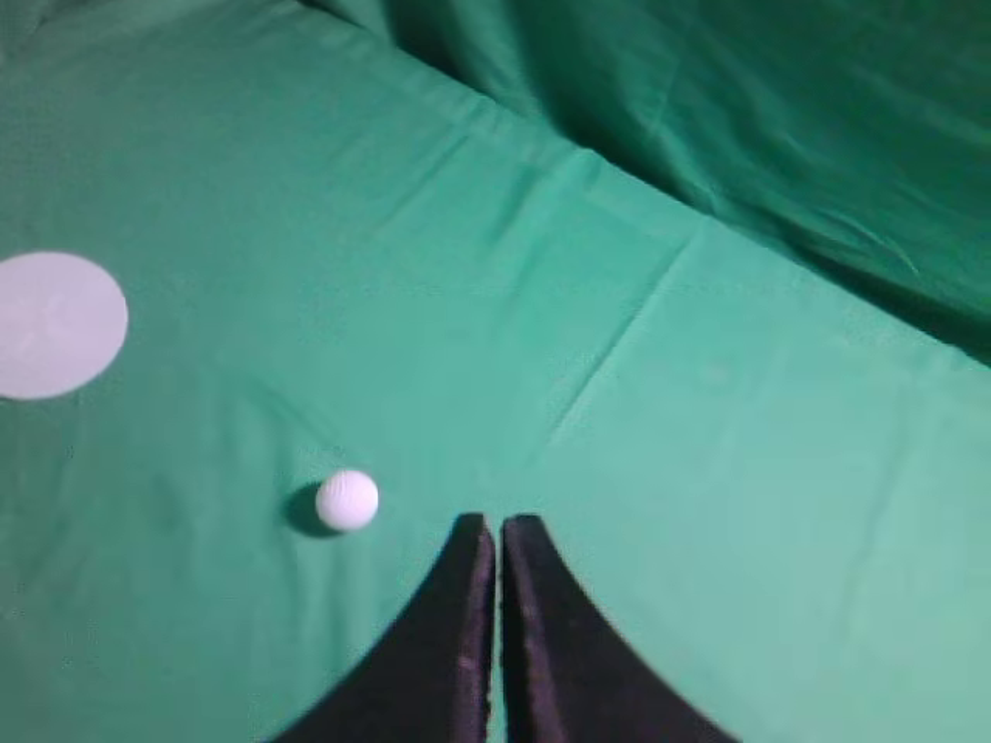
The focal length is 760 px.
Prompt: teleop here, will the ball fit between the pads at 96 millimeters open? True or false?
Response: True.

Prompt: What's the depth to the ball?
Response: Estimated at 499 millimeters.

